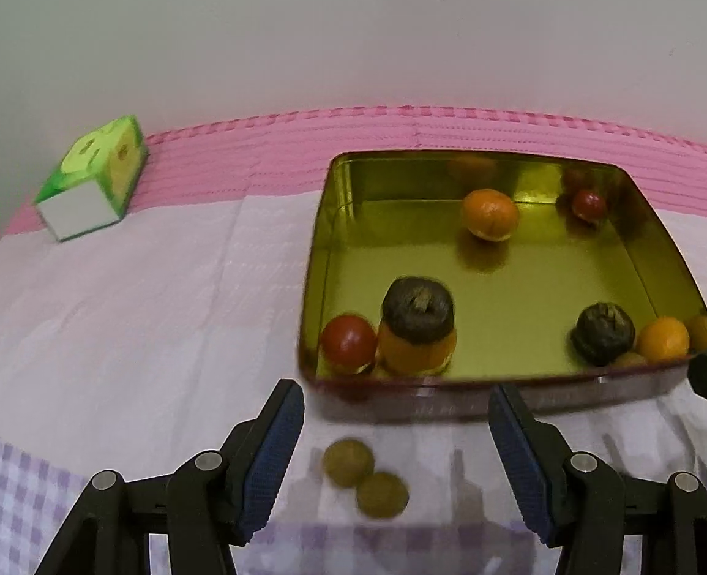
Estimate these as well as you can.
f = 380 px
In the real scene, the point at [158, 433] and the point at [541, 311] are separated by 25.1 cm, point to point.
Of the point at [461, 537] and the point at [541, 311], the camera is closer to the point at [461, 537].
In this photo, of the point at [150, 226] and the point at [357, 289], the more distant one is the point at [150, 226].
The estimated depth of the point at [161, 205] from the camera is 33.1 cm.
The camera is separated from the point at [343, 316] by 20.1 cm.
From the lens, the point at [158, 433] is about 19.3 cm away.
